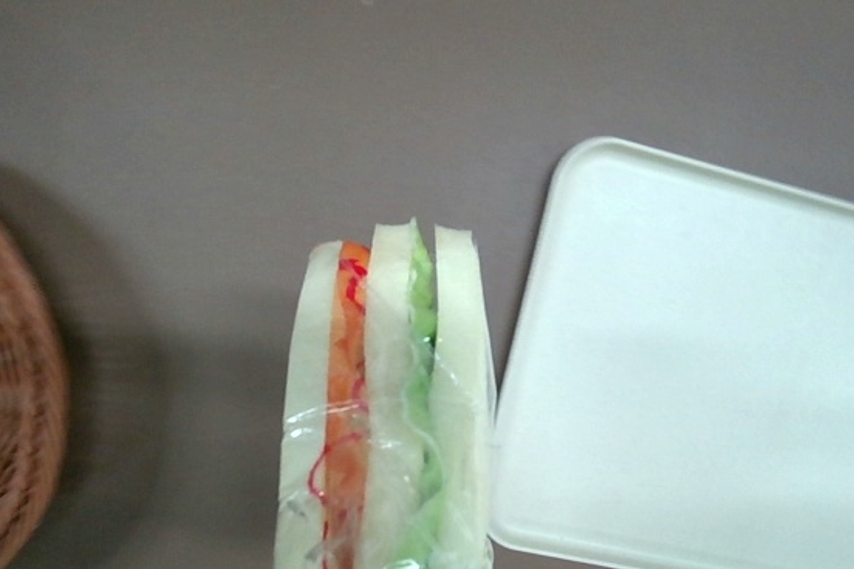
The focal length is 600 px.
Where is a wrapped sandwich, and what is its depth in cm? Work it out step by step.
Location: (389, 483)
Edge pixels: (280, 476), (487, 473)
Apparent span = √((487 - 280)² + (476 - 473)²) = 207 px
Physical span ≈ 4.6 cm
Distance = focal length × physical span / apparent span = 600 × 4.6 / 207 = 13.3 cm
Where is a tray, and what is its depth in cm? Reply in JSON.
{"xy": [741, 382], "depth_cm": 39.6}
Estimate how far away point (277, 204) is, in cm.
35.9
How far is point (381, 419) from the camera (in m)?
0.137
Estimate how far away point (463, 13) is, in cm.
35.1
